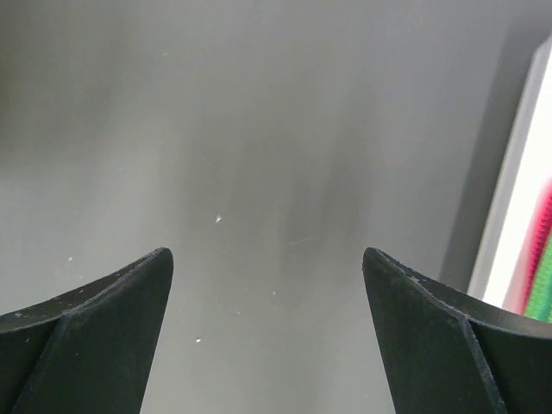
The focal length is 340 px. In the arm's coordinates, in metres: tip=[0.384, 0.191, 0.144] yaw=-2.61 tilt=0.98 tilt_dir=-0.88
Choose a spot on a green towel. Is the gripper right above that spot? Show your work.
Green towel: pixel (537, 310)
Going straight down, the gripper lands at: (304, 249)
Error right in the image ≈ 0.142 m
Error up in the image ≈ -0.033 m
Image right, in the arm's axes = (cos(yaw), sin(yaw)) = (cos(-2.61), sin(-2.61)) = (-0.862, -0.507)
Image up, in the arm's axes = (-sin(yaw), cos(yaw)) = (0.507, -0.862)
Move = error right · image right + error up · image up = 0.142 · (-0.862, -0.507) + (-0.033) · (0.507, -0.862) = (-0.139, -0.044) m
Goal = tip + move = (0.384, 0.191) + (-0.139, -0.044) = (0.245, 0.147) m
Length of the move = √((-0.139)² + (-0.044)²) = 0.146 m
Lined up (within 0.02 m)? 0.146 ≥ 0.02, so no
